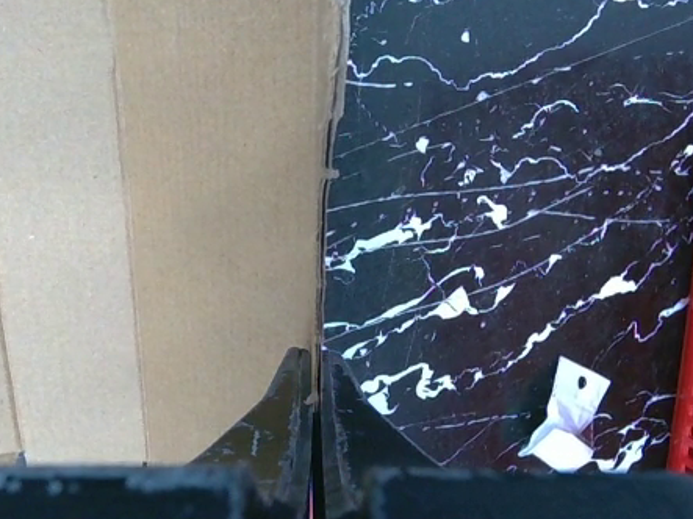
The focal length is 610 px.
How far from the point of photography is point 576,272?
331 millimetres

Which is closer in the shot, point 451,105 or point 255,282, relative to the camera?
point 255,282

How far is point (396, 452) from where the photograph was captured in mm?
83

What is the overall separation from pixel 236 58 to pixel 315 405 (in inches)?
5.32

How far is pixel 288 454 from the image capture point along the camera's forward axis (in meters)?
0.082

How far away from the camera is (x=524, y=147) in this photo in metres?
0.296

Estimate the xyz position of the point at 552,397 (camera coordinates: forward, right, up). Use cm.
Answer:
(34.1, 11.5, -7.7)

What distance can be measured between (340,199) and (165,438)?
0.392 feet

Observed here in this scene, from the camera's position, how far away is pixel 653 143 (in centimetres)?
33.1

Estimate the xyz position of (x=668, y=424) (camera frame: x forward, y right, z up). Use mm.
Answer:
(404, 212, -109)

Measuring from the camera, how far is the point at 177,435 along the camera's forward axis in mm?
231

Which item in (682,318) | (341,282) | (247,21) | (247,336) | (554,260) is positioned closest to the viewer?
(247,21)

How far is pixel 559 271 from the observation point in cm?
32.6

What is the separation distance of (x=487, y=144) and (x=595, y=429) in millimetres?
199

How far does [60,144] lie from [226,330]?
0.277 ft

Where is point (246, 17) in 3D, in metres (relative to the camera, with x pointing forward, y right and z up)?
(0.197, -0.032, 0.077)

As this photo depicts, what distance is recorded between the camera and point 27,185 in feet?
0.665

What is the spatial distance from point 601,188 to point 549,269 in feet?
0.164

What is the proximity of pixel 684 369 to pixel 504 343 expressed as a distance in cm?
14.4

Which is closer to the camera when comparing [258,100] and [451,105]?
[258,100]

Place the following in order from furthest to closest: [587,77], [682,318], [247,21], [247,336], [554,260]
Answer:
1. [682,318]
2. [554,260]
3. [587,77]
4. [247,336]
5. [247,21]

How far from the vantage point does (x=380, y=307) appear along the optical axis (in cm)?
28.3

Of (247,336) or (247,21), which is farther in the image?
(247,336)
